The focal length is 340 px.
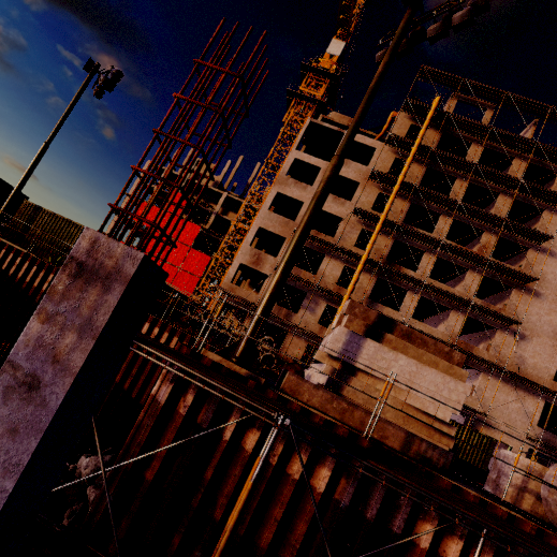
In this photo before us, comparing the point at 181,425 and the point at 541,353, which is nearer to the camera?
the point at 181,425

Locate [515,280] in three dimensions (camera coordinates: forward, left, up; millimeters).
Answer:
(31566, -20565, -344)

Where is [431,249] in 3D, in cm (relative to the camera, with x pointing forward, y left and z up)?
(3248, -1379, 248)

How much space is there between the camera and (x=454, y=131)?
1403 inches

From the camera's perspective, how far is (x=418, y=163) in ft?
114

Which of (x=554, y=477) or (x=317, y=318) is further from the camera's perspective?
(x=317, y=318)

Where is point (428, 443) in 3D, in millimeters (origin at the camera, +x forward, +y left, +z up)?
(7666, -3336, -3718)

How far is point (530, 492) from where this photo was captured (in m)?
9.01

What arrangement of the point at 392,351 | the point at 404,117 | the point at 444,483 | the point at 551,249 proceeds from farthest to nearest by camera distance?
the point at 404,117 → the point at 551,249 → the point at 392,351 → the point at 444,483

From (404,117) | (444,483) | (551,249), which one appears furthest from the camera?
(404,117)

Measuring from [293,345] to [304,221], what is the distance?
75.9 ft

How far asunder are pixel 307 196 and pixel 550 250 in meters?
20.8

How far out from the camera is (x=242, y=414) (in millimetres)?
6600

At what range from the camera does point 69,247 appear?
1758 centimetres

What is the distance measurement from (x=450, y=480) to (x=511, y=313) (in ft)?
95.8

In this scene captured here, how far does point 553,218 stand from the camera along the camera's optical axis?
3303cm

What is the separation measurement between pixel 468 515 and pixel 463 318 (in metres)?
29.3

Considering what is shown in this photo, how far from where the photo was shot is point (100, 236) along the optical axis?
9.32 ft

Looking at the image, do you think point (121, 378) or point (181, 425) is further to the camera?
point (121, 378)

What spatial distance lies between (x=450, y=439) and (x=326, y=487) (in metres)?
5.35

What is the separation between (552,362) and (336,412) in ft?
101

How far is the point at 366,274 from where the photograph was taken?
105 ft

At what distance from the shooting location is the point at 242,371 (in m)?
7.18
